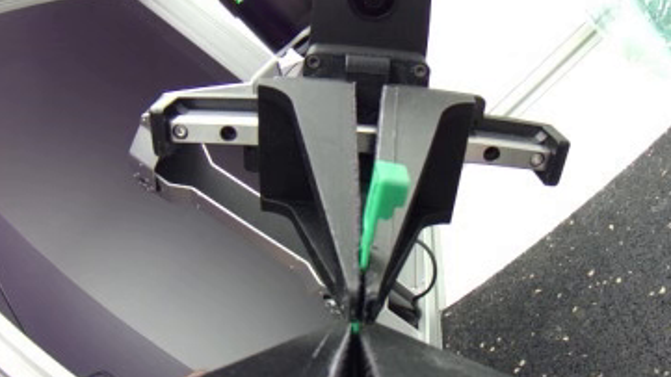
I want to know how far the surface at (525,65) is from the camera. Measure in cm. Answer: The surface at (525,65) sits about 71.2 cm away.
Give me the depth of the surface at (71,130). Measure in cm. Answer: It's 155.2 cm away.
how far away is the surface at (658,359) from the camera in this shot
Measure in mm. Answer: 219 mm, roughly.
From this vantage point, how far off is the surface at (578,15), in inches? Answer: That's 25.4 in.
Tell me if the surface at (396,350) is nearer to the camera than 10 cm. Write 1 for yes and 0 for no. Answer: 1
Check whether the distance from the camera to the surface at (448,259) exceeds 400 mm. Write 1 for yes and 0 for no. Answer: 1
